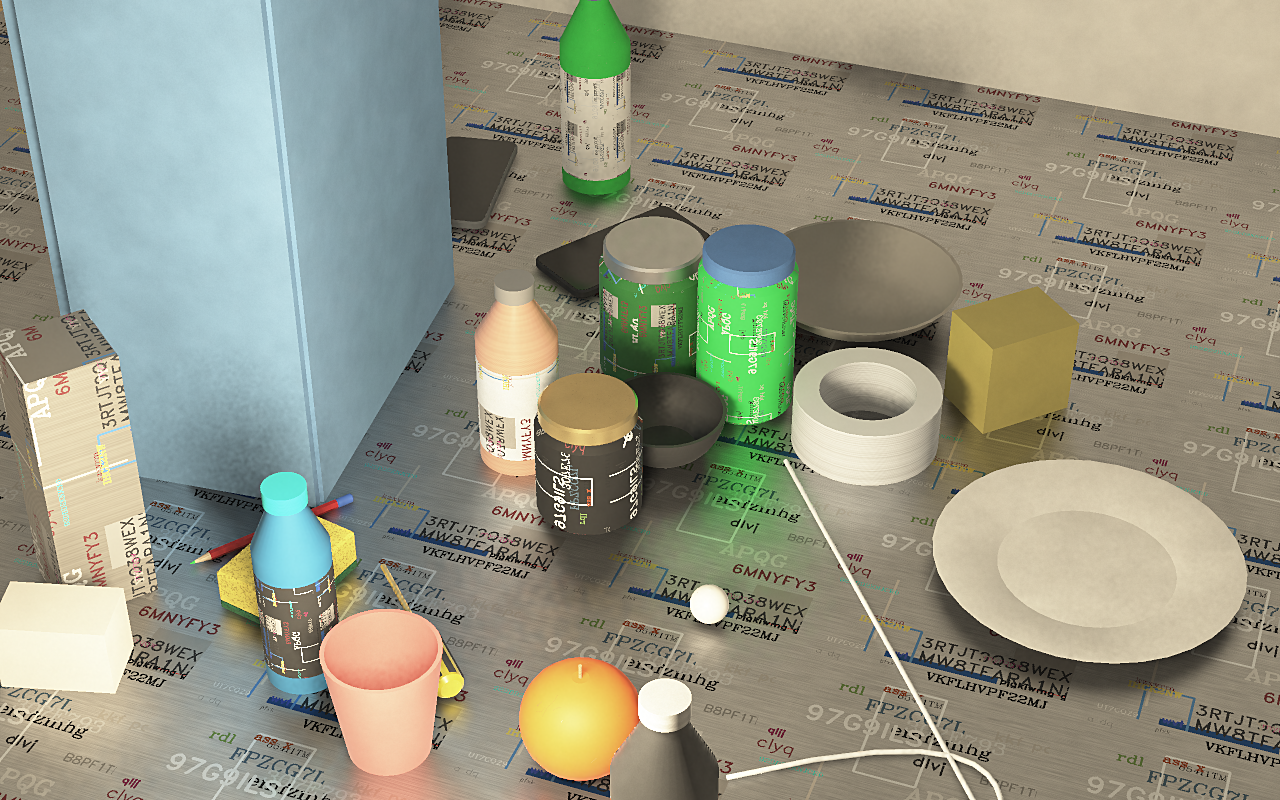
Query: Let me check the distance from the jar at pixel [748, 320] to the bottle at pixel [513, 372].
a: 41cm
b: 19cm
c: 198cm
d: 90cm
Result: b
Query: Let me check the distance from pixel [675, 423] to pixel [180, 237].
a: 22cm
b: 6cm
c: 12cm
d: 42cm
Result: d
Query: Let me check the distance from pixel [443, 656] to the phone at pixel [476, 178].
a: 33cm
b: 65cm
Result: b
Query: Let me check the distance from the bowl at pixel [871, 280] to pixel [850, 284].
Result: 2cm
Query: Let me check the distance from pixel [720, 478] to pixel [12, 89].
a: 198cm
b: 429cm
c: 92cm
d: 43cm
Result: c
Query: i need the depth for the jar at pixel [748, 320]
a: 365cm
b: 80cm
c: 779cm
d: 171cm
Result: d
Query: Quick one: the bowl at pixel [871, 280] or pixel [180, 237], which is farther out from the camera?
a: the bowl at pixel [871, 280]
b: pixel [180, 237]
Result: a
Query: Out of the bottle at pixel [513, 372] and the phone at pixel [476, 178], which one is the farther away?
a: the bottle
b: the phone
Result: b
